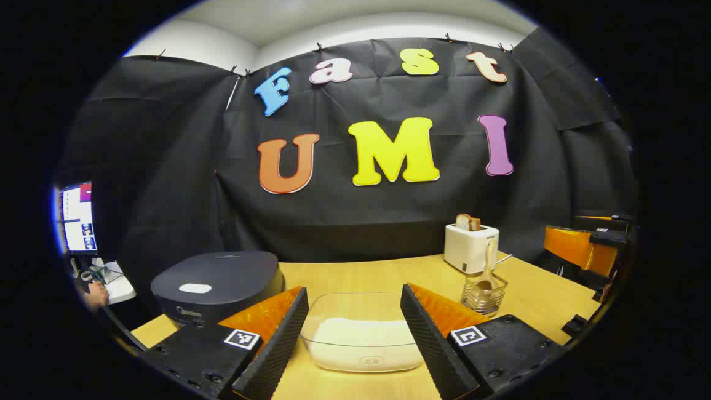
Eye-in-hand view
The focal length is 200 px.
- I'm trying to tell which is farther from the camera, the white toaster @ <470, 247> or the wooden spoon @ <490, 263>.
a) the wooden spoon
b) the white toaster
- b)
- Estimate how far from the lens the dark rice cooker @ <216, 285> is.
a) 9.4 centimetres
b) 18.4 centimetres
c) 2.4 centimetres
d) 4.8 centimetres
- b)
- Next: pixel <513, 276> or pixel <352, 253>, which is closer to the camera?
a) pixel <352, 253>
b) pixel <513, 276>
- b)
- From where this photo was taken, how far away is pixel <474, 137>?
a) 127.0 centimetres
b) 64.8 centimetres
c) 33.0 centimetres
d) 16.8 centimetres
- b)
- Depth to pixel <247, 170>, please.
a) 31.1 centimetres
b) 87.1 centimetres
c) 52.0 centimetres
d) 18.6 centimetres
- b)
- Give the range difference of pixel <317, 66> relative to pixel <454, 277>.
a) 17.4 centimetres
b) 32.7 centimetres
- b)
